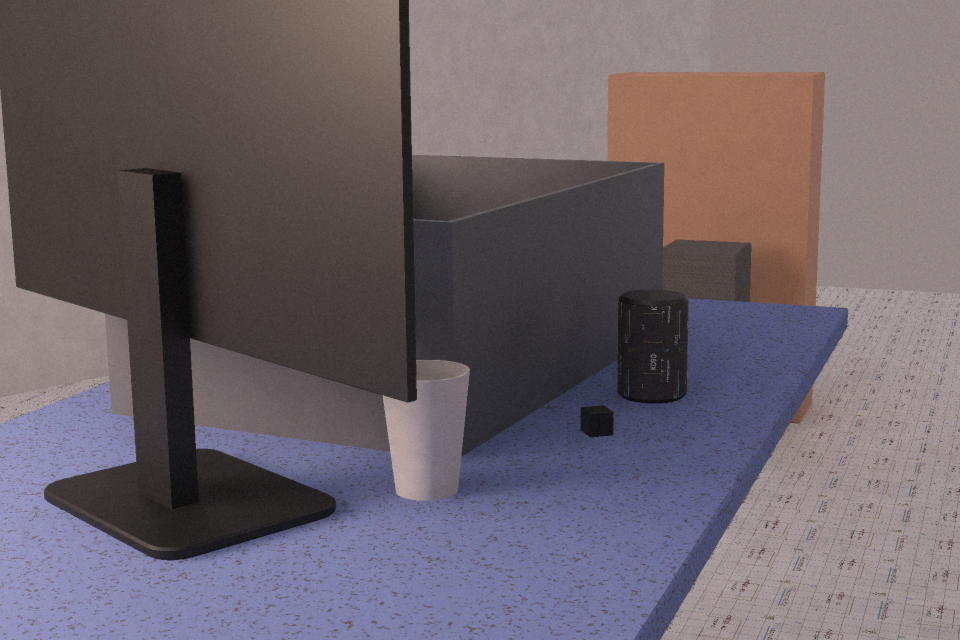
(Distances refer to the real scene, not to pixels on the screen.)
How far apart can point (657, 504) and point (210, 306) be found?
39.9 centimetres

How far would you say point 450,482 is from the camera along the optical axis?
1.164m

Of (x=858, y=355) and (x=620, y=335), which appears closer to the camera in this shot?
(x=620, y=335)

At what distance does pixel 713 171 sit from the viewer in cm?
373.8

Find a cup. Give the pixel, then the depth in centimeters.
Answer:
(429,431), 114.0 centimeters

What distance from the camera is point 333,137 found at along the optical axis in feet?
3.035

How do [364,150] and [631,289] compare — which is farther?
[631,289]

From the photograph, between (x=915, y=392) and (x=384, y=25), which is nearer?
(x=384, y=25)

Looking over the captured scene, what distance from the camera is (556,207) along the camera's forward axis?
1.439 metres

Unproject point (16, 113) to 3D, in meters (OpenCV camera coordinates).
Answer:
(-0.431, -0.192, 1.284)

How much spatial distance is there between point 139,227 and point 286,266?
0.543 ft

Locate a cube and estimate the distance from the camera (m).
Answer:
(597, 421), 1.332 m

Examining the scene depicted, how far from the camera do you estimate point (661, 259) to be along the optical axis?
177.2 centimetres

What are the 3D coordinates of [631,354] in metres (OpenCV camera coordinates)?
(0.159, 0.036, 1.448)

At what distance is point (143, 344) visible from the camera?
1.110 meters

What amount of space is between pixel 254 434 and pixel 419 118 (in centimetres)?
395.6

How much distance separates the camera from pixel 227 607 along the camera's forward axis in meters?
0.947

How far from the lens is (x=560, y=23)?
5.701 meters

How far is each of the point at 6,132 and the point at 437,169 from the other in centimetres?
69.8
